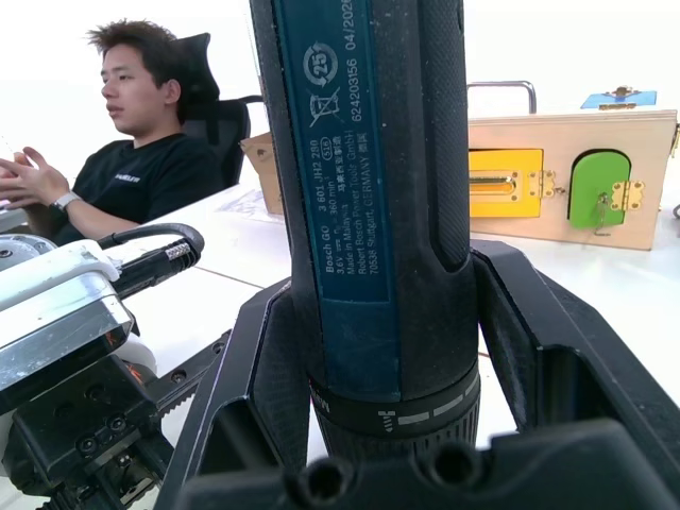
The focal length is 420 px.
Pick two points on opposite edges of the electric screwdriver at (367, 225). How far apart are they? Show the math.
Actual span ≈ 3.2 cm
Endpoints: (288, 230), (467, 221)
Span in pixels = √((467 − 288)² + (230 − 221)²) = 179 px
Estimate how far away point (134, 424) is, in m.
0.135
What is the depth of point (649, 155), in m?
0.334
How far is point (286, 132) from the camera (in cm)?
6.7
